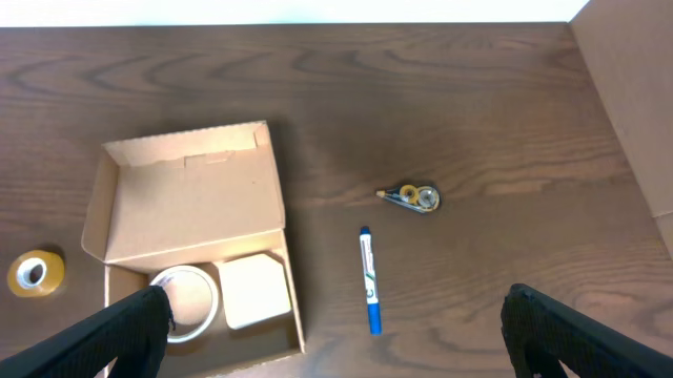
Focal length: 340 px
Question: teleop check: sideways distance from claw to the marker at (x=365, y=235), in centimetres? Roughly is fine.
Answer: right by 4

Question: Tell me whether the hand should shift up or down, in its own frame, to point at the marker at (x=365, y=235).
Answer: down

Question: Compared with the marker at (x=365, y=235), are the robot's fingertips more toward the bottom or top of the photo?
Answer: Bottom

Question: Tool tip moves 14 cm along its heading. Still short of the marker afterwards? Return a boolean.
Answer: True

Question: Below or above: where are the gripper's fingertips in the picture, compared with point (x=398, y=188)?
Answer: Below

